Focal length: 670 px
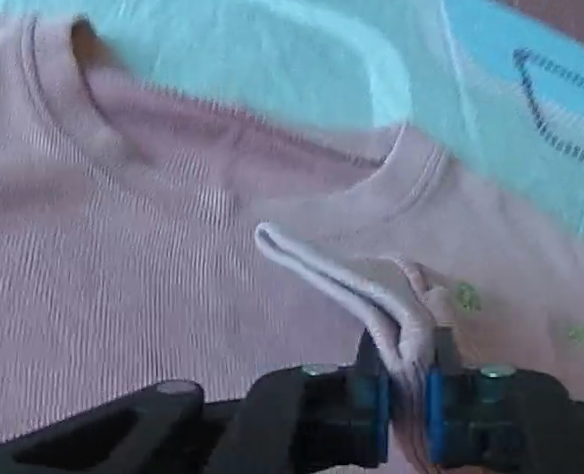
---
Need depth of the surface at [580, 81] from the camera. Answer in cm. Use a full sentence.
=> The estimated depth of the surface at [580, 81] from the camera is 45.8 cm.
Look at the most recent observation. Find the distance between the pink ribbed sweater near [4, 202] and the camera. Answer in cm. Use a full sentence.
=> From where the picture was taken, the pink ribbed sweater near [4, 202] is about 19.5 cm away.
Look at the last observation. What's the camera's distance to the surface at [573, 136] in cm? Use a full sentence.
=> The estimated depth of the surface at [573, 136] from the camera is 39.8 cm.
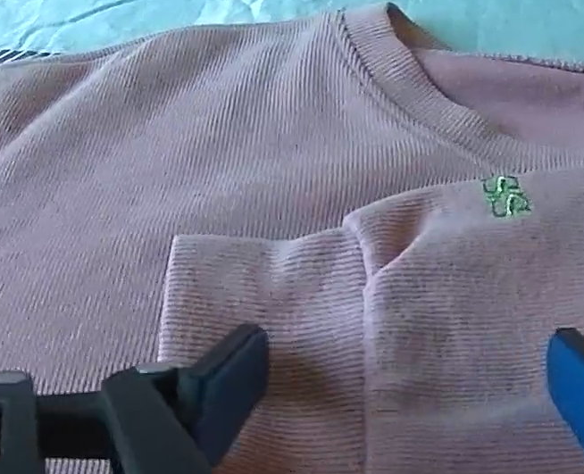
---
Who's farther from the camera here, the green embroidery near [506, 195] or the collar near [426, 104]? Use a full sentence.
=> Comparing the green embroidery near [506, 195] with the collar near [426, 104], the object at greater depth is the collar.
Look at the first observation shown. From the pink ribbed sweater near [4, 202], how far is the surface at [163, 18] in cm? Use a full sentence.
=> Measured in 3D, the distance from the pink ribbed sweater near [4, 202] to the surface at [163, 18] is 14.2 cm.
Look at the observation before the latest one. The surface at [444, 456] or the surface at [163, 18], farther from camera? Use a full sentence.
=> Of the surface at [444, 456] and the surface at [163, 18], the one farther from the camera is the surface at [163, 18].
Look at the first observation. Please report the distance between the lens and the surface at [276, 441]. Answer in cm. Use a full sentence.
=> The z-distance from the camera to the surface at [276, 441] is 8.3 cm.
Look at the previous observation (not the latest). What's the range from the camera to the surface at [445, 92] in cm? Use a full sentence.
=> The camera is separated from the surface at [445, 92] by 36.2 cm.
